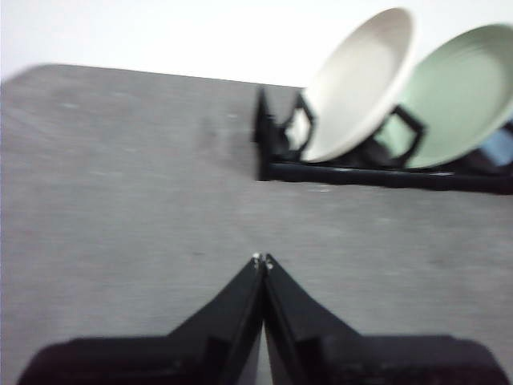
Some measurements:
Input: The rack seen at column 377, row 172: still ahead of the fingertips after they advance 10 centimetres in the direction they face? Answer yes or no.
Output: yes
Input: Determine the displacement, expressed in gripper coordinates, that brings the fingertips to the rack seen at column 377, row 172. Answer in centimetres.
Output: right: 14.2 centimetres / down: 6.2 centimetres / forward: 31.6 centimetres
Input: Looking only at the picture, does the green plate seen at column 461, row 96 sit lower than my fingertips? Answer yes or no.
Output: no
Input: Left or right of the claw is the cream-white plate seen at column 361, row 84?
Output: right
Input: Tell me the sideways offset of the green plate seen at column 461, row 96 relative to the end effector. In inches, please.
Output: right: 9.8 inches
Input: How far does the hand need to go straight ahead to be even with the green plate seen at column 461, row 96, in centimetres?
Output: ~35.7 centimetres
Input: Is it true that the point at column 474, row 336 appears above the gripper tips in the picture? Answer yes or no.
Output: no
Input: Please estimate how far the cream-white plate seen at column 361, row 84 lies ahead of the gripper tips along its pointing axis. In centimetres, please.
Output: ~35.1 centimetres
